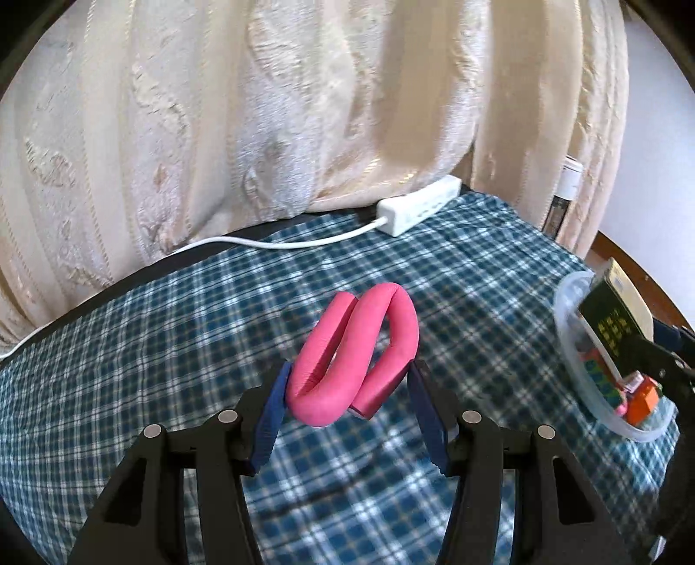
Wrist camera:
delta depth the tablecloth near [130, 348] vs the spot at pixel [393, 321], in meters? A rough figure will do. Answer in JSON.
Answer:
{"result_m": 0.09}
Let me know the depth of the spot at pixel [165, 267]. [meters] A rough figure will do. Answer in JSON.
Answer:
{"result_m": 0.31}
the depth at the spot at pixel [120, 304], in meters? A rough figure will do. Answer in JSON.
Answer:
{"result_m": 0.26}
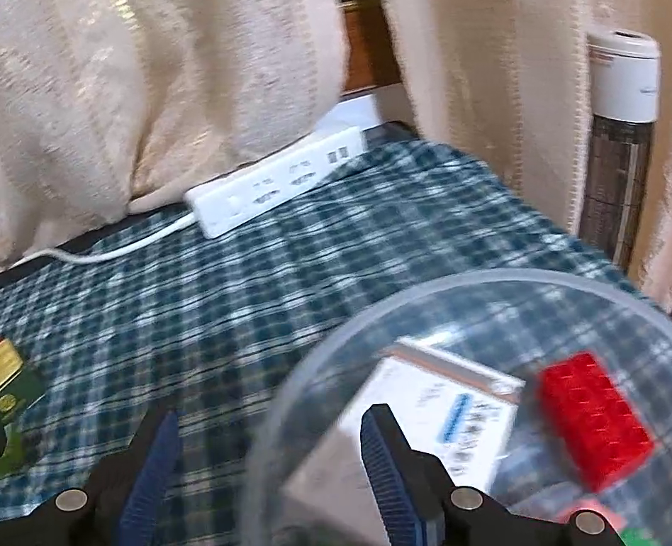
delta depth the spot at pixel [607, 71] vs the red brick near [592, 418], in meters? A rough figure will do. Answer in JSON.
Answer:
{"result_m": 0.22}
Let me know the depth of the white box near [439, 412]. [meters] A rough figure will do. Answer in JSON.
Answer:
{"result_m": 0.16}
the depth at the tower fan near [621, 142], in meters? A rough figure will do. Answer in JSON.
Answer:
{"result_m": 0.44}
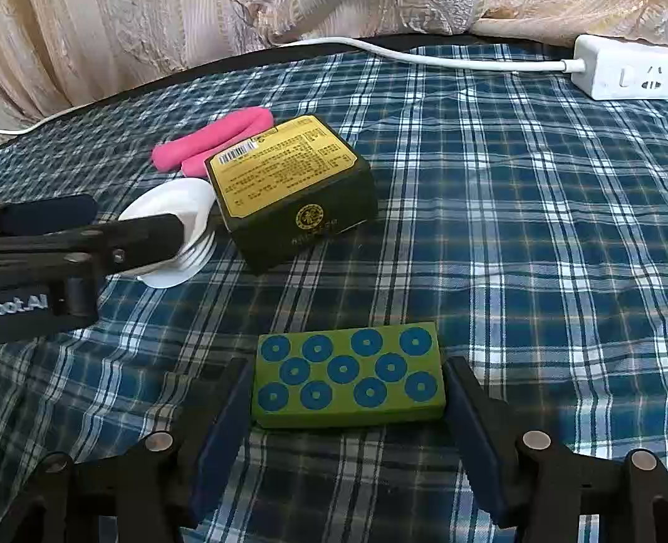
delta depth the spot at pixel [458, 213] vs the spot at pixel [338, 386], in meters? A rough figure will do. Answer in JSON.
Answer:
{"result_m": 0.06}
Let me know the depth of the white power strip near [656, 74]. [meters] A rough figure will do. Answer in JSON.
Answer:
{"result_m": 0.19}
the depth at the spot at pixel [169, 158], in meters? A rough figure will do. Answer in JSON.
Answer:
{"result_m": 0.22}
